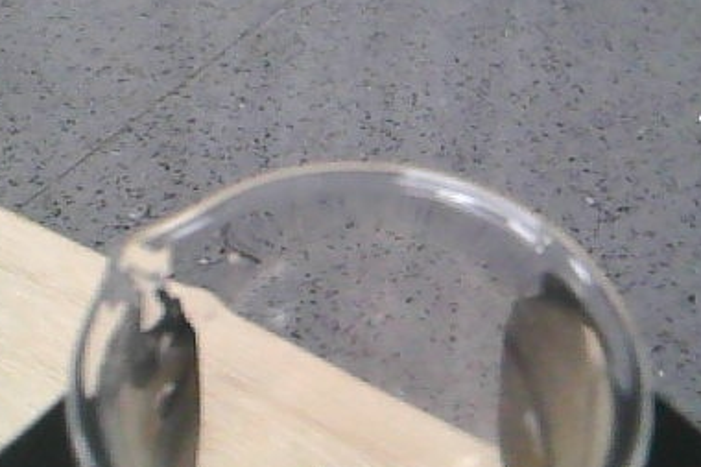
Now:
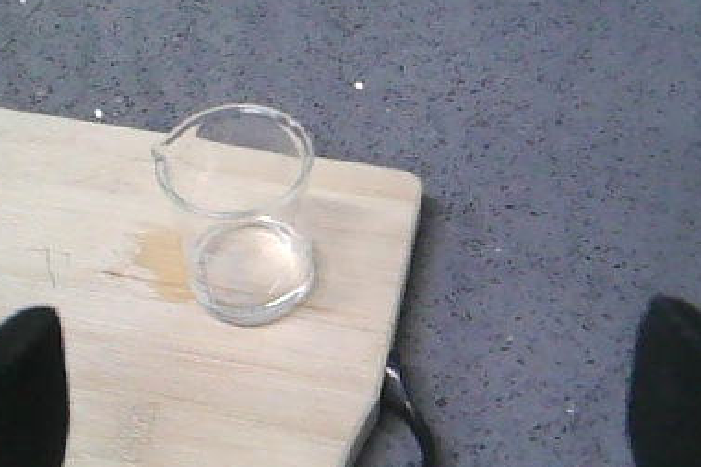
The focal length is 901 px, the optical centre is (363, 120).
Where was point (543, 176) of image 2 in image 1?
out of view
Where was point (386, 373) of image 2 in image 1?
out of view
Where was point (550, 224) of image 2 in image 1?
out of view
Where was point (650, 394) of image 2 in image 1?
on the gripper
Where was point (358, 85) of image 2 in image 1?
hidden
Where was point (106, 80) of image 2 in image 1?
hidden
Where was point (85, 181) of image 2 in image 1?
hidden
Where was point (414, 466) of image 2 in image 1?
out of view
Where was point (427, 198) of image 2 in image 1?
out of view
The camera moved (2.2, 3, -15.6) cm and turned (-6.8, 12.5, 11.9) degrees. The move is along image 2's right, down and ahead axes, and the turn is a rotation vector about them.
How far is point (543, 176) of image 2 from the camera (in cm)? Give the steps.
Match in image 1: out of view, so can't triangulate
Depth by eye ≈ 38.3 cm
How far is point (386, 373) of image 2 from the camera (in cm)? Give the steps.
Match in image 1: out of view, so can't triangulate
Depth by eye ≈ 29.7 cm
